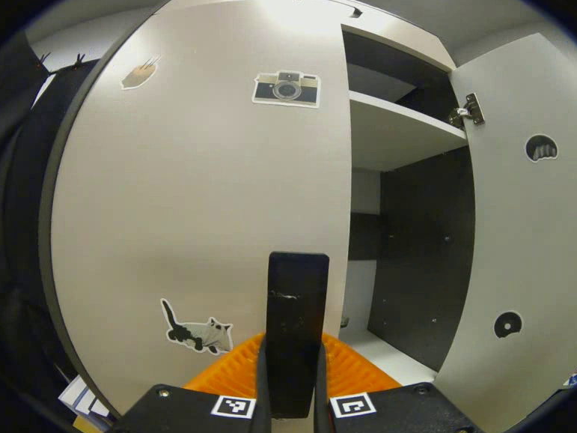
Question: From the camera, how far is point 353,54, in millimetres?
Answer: It's roughly 109 mm from the lens.

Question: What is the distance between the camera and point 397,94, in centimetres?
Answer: Depth: 15.0 cm.

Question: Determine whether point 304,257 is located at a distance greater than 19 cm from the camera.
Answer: no

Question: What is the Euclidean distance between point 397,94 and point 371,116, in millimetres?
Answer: Close to 94 mm.

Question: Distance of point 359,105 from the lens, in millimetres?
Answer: Depth: 85 mm.

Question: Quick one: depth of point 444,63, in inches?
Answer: Roughly 3.8 in.

